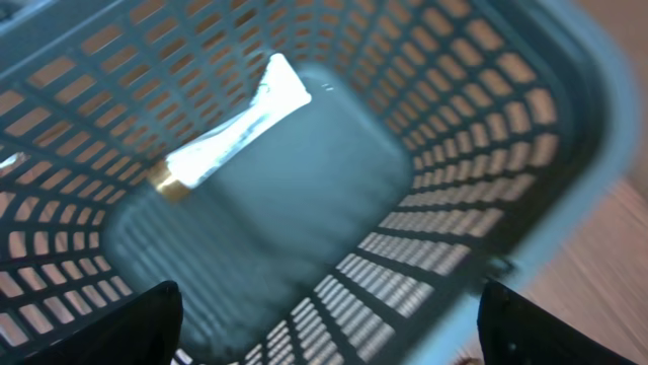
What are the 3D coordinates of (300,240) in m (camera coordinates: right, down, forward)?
(-0.032, 0.071, 0.411)

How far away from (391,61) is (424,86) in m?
0.048

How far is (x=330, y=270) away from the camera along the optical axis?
0.404m

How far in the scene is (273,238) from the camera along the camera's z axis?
1.337 ft

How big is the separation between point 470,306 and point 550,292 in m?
0.426

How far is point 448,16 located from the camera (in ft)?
0.876

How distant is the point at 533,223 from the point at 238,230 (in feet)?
1.058

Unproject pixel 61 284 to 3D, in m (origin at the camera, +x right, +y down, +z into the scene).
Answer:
(-0.236, 0.090, 0.289)

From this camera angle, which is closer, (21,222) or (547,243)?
(547,243)

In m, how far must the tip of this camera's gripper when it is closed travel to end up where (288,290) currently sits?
0.320

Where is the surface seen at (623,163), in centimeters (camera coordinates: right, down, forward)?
(15.3, -1.0, 16.8)

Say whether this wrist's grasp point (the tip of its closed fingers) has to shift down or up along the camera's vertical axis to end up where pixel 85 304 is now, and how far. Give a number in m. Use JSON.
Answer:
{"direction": "down", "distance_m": 0.077}

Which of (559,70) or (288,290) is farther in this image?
(288,290)

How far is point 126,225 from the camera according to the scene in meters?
0.386

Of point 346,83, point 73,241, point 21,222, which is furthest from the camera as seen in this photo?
point 346,83

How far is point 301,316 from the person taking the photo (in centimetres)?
34.8

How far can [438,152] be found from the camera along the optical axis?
368mm

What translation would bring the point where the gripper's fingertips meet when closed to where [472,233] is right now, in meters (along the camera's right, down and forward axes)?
(0.103, 0.001, 0.134)

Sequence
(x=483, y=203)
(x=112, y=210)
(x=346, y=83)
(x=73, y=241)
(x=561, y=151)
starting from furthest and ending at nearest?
(x=346, y=83) → (x=112, y=210) → (x=73, y=241) → (x=483, y=203) → (x=561, y=151)

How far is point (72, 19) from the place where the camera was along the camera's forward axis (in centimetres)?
21.2

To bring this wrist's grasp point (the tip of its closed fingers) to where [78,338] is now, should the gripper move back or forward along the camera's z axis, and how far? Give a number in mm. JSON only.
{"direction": "back", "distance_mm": 29}

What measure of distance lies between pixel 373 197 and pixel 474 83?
0.192 metres

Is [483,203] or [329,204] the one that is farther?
[329,204]

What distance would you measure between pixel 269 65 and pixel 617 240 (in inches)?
22.84

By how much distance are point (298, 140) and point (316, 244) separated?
0.449ft

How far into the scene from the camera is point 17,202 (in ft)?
0.911

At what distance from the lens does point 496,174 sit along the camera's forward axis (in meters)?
0.263
